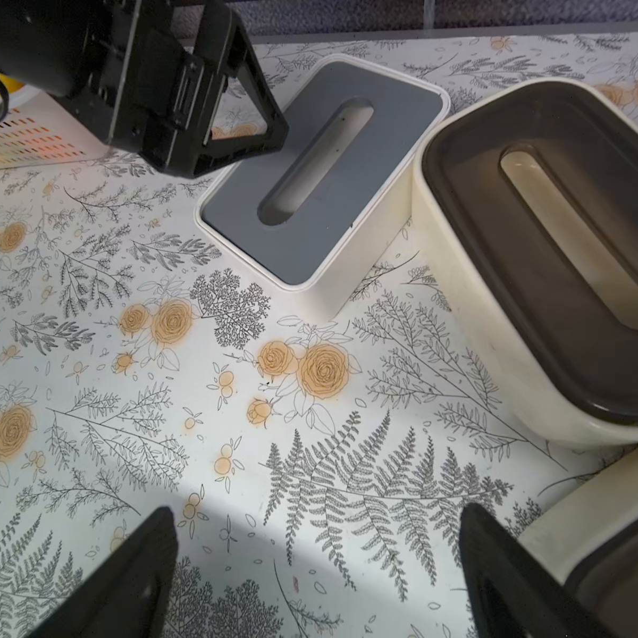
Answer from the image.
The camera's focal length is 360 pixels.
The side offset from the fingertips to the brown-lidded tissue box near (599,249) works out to 145 millimeters to the right.
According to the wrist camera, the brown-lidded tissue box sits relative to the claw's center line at 37 millimeters up.
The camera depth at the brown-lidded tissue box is 183 millimeters.
